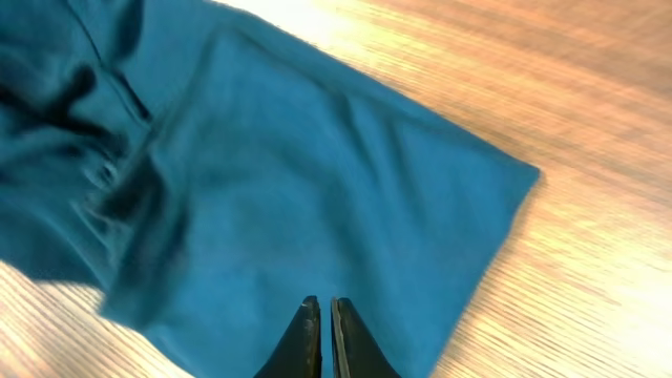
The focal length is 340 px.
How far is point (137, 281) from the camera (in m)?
0.250
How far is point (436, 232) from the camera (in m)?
0.190
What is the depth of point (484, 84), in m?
0.183
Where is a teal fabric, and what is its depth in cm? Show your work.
Pixel: (232, 183)
Endpoints: (139, 331), (296, 39)
Apparent span = √((296 - 139)² + (331 - 39)²) = 332 px
Physical span ≈ 23.3 cm
Depth = focal length · physical span / apparent span = 340 · 23.3 / 332 = 23.9 cm
